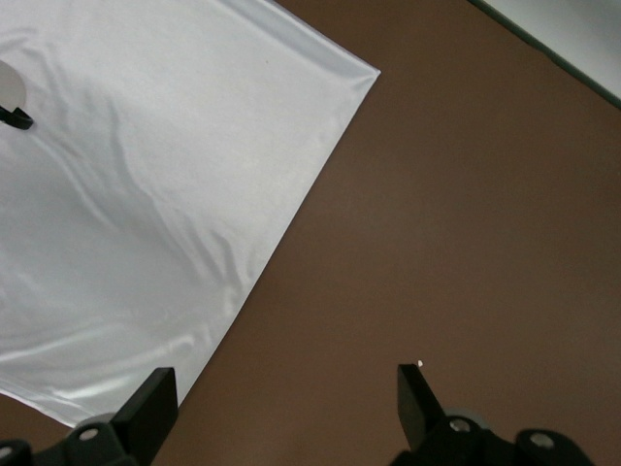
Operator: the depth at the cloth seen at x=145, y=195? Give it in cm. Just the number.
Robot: 54.8
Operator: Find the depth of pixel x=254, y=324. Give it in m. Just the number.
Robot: 0.583
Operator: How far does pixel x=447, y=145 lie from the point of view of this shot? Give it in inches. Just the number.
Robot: 23.1
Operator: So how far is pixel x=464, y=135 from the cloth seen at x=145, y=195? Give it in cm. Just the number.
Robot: 49.6
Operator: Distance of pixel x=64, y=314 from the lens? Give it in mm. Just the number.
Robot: 552
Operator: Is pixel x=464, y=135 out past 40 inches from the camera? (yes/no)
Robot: no
